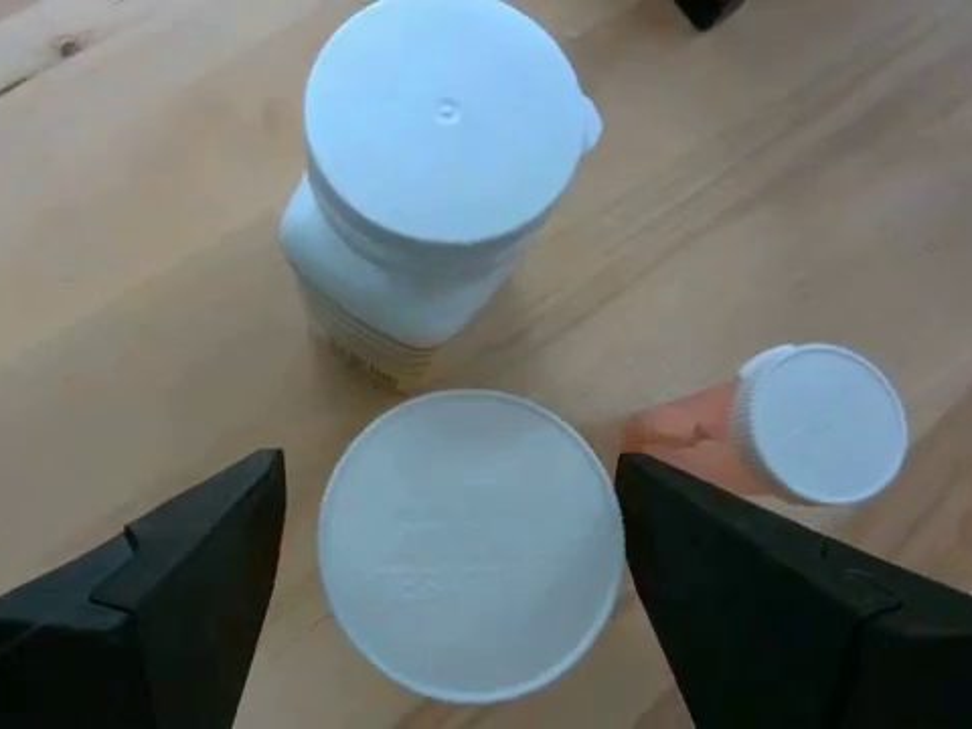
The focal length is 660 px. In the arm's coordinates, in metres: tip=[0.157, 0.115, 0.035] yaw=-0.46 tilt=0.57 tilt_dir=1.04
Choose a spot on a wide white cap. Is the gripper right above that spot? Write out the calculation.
Wide white cap: pixel (470, 535)
Where the gripper would land: (463, 483)
Gap right in the picture ≈ -0.001 m
Gap up in the picture ≈ -0.007 m
Picture right, in the arm's axes = (cos(yaw), sin(yaw)) = (cos(-0.46), sin(-0.46)) = (0.896, -0.444)
Picture up, in the arm's axes = (-sin(yaw), cos(yaw)) = (0.444, 0.896)
Move = gap right × picture right + gap up × picture up = -0.001 × (0.896, -0.444) + (-0.007) × (0.444, 0.896) = (-0.004, -0.006) m
New position = tip + move = (0.157, 0.115) + (-0.004, -0.006) = (0.153, 0.109) m
Length of the move = √((-0.004)² + (-0.006)²) = 0.007 m
Lined up (within 0.02 m)? 0.007 < 0.02, so yes
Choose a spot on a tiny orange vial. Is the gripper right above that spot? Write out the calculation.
Tiny orange vial: pixel (819, 424)
Where the gripper would land: (463, 483)
Gap right in the picture ≈ 0.056 m
Gap up in the picture ≈ 0.009 m
Picture right, in the arm's axes = (cos(yaw), sin(yaw)) = (cos(-0.46), sin(-0.46)) = (0.896, -0.444)
Picture up, in the arm's axes = (-sin(yaw), cos(yaw)) = (0.444, 0.896)
Move = gap right × picture right + gap up × picture up = 0.056 × (0.896, -0.444) + 0.009 × (0.444, 0.896) = (0.054, -0.017) m
New position = tip + move = (0.157, 0.115) + (0.054, -0.017) = (0.211, 0.098) m
Length of the move = √(0.054² + (-0.017)²) = 0.057 m
Lined up (within 0.02 m)? 0.057 ≥ 0.02, so no
